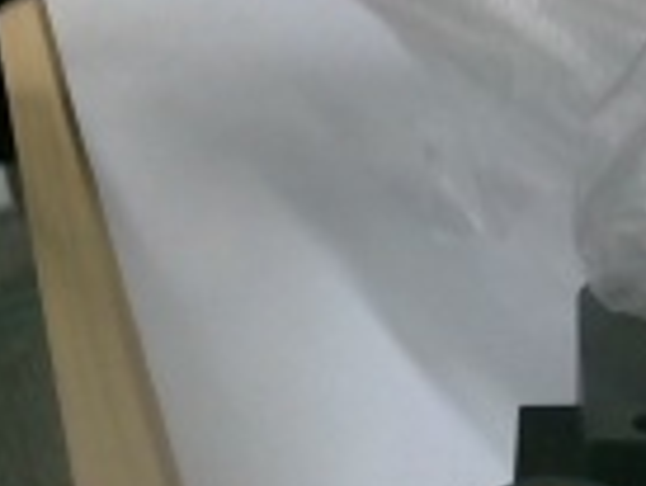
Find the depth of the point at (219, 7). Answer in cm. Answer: 47.7 cm
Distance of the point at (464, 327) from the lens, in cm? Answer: 28.0 cm
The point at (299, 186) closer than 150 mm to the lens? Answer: No
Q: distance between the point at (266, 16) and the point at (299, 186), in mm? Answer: 137 mm
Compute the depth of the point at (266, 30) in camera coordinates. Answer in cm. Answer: 45.2 cm
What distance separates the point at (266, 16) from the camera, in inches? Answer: 18.2 in
